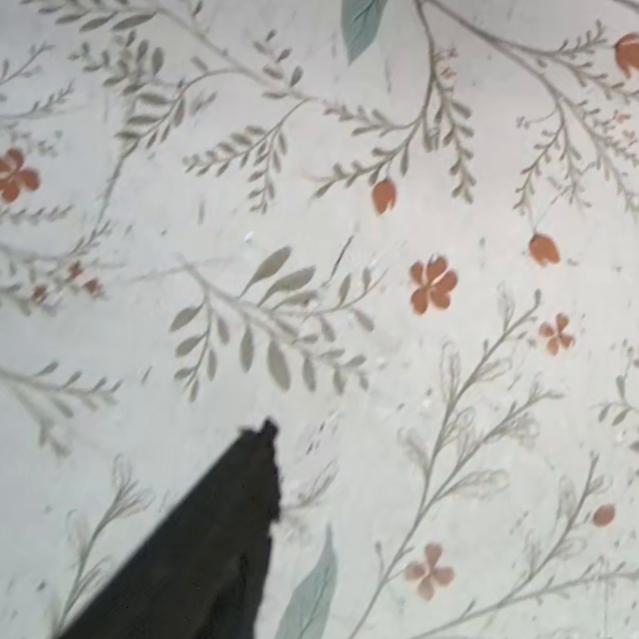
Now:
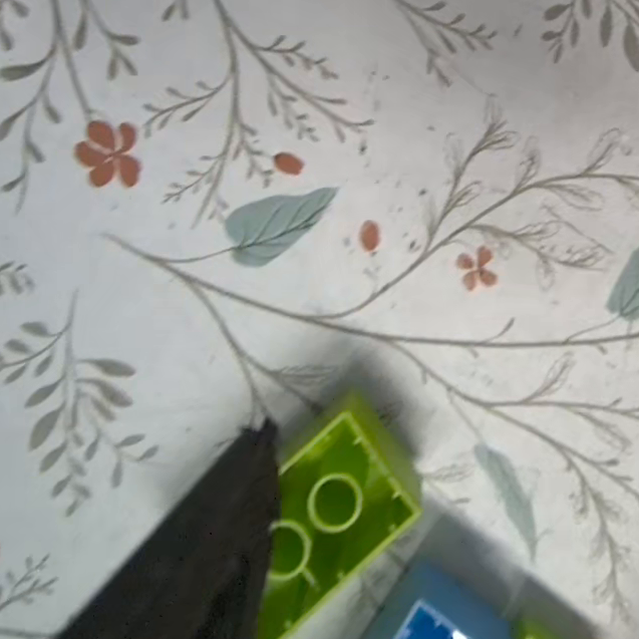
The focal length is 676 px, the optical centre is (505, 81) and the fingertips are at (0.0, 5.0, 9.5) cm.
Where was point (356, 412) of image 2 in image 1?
out of view
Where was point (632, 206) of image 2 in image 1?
[289, 539]
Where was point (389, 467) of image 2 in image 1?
out of view
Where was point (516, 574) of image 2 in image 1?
out of view
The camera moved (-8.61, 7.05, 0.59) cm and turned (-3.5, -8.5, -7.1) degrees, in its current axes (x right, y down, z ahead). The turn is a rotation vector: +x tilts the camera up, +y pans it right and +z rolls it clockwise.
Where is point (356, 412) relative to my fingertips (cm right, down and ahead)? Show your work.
In image 1: out of view, so can't triangulate
Estimated depth ≈ 17.7 cm
Right of the camera ≈ -3.9 cm
Down from the camera ≈ 8.1 cm
From the fingertips = (right, down, depth) - fingertips = (-3.9, 8.1, 17.7) - (0.0, 5.0, 9.5) = (-3.9, 3.1, 8.2) cm
Between the fingers? no
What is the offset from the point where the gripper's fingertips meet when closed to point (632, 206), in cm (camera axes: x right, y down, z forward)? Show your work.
In image 1: (289, 539)
Lens distortion: small
Corrected for the turn = (289, 539) rotated by (3.5, 8.5, 7.1) degrees = (353, 443)
Disparity in x = 353 - 632 = -279 px
Pixels from centre = 353 - 505 = -152 px
Depth = (focal length · move right - pixels from centre · move ahead) / disparity = (676 · (-8.61) - (-152) · 0.59) / (-279) = (-5820.36 - (-89.68)) / (-279) = -5730.68 / (-279) = 20.5 cm
Right of the camera ≈ 3.9 cm
Down from the camera ≈ 3.6 cm
From the fingertips = (right, down, depth) - fingertips = (3.9, 3.6, 20.5) - (0.0, 5.0, 9.5) = (3.9, -1.4, 11.0) cm
Between the fingers? no
